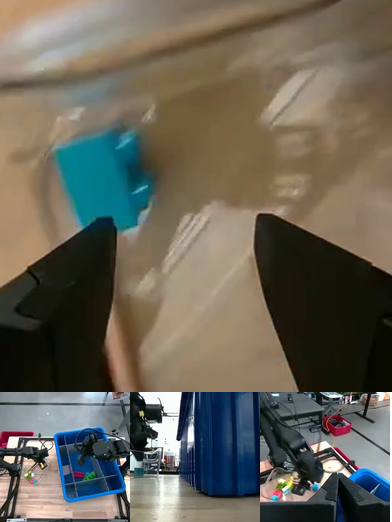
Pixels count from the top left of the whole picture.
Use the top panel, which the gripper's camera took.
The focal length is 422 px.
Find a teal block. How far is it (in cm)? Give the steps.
Position in the image: (103, 178)
Endpoints: (92, 133), (123, 230)
Span in the image = √((123 - 92)² + (230 - 133)²) = 102 px
True span ≈ 3.6 cm
Depth = focal length × true span / span in the image = 422 × 3.6 / 102 = 14.9 cm
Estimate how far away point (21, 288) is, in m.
0.066
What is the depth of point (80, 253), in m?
0.080
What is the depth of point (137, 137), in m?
0.166
